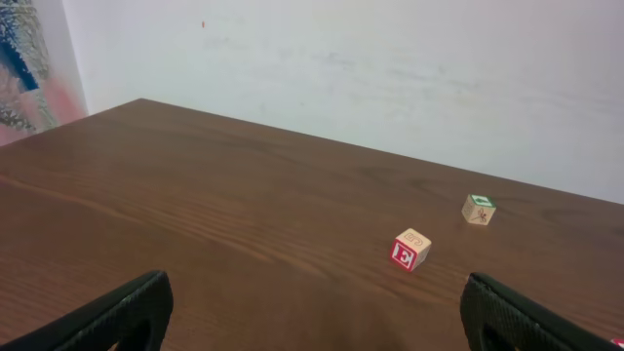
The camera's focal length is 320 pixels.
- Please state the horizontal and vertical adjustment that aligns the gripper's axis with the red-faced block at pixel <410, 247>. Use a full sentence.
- It's 10.3 centimetres to the right and 14.5 centimetres down in the gripper's frame.
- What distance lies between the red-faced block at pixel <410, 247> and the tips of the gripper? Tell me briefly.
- 26.7 centimetres in a straight line.
